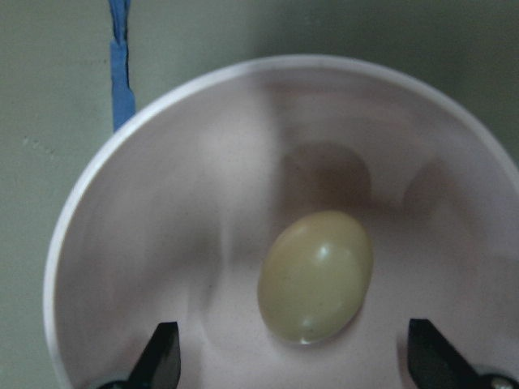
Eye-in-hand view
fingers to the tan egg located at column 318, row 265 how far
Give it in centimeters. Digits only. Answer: 3.5
